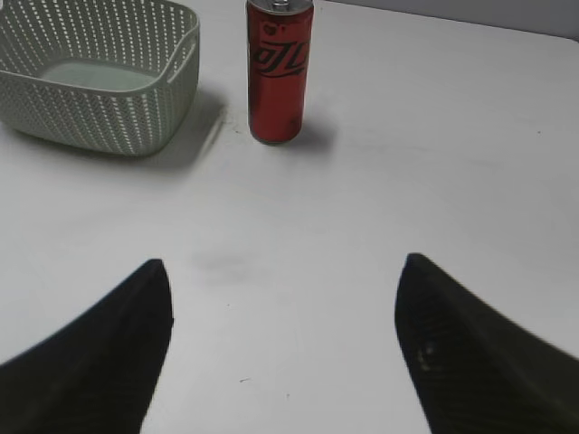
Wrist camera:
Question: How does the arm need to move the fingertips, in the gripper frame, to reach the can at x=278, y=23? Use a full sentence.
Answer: The three-part move needed to put the fingertips on the can is 0.2 centimeters left, 5.6 centimeters up and 27.2 centimeters forward.

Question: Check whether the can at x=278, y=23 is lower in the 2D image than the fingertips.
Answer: No.

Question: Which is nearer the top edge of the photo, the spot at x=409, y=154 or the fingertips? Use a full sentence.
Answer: The spot at x=409, y=154 is closer to the top edge than the fingertips.

